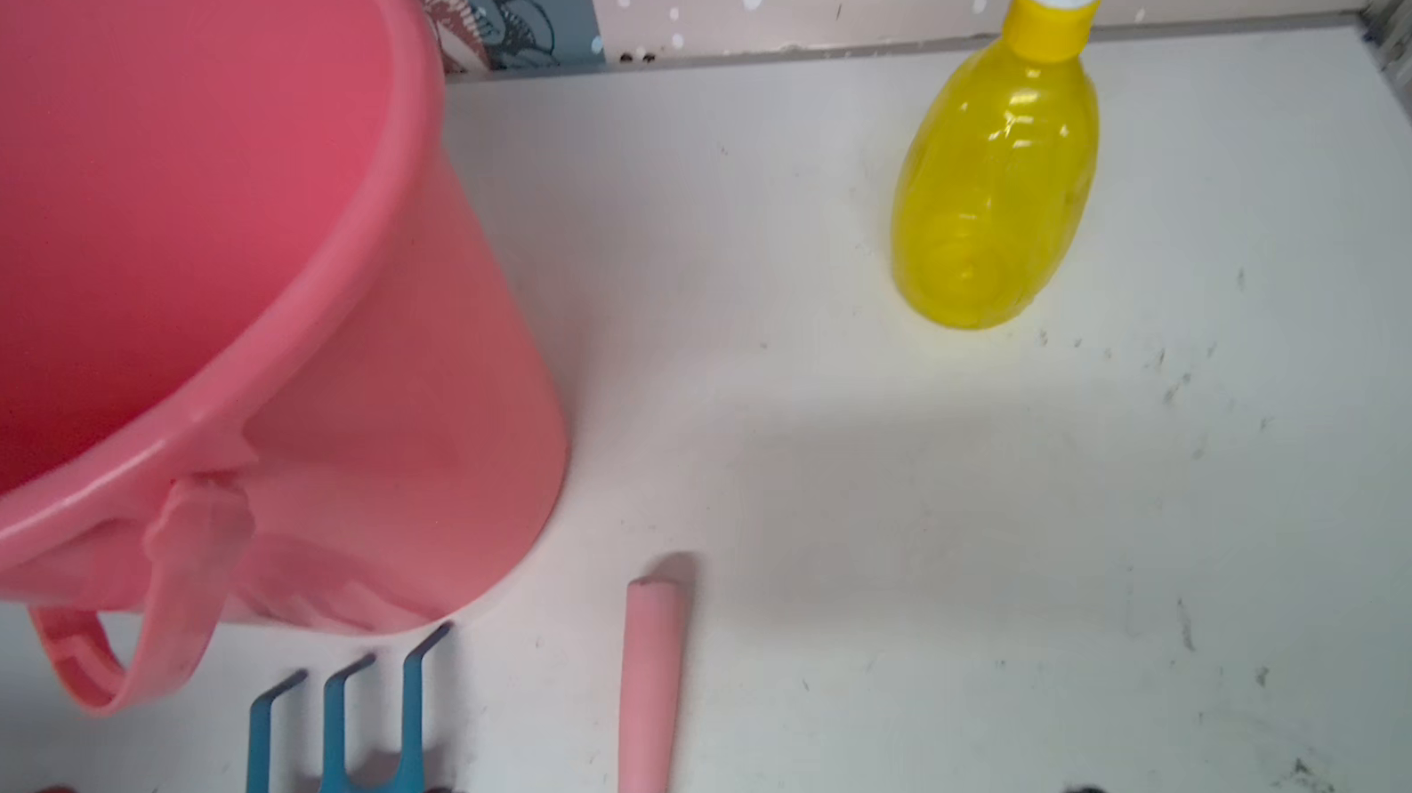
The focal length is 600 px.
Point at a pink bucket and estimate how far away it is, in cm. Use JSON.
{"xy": [238, 418], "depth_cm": 12.0}
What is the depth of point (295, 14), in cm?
20.3
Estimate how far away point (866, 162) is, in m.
0.38
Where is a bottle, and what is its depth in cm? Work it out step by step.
Pixel: (997, 173)
Opposite edges: (931, 108), (1096, 156)
Apparent span = sqrt((1096 - 931)^2 + (156 - 108)^2) = 172 px
Real span ≈ 7.1 cm
Distance = focal length * real span / apparent span = 600 * 7.1 / 172 = 24.8 cm
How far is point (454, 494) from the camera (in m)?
0.21
